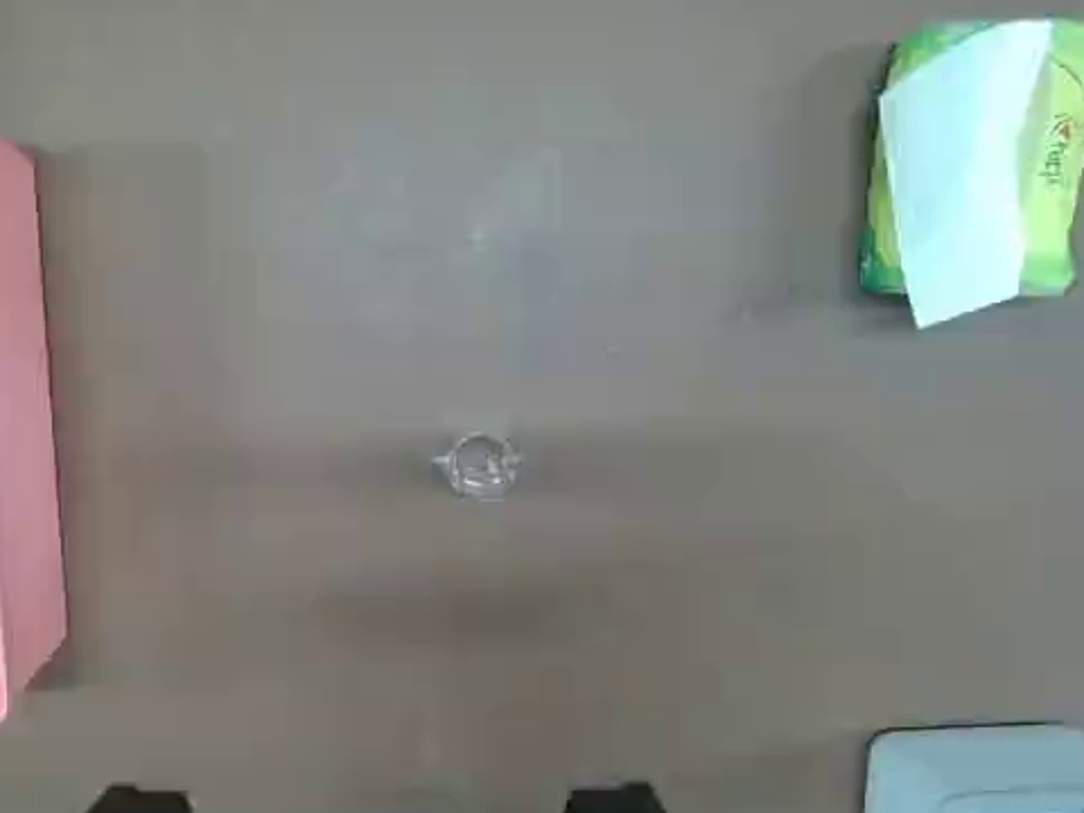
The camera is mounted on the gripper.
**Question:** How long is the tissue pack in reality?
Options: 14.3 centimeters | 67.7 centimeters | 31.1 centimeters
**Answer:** 14.3 centimeters

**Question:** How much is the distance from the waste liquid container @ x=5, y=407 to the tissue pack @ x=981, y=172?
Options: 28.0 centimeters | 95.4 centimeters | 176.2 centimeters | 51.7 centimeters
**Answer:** 51.7 centimeters

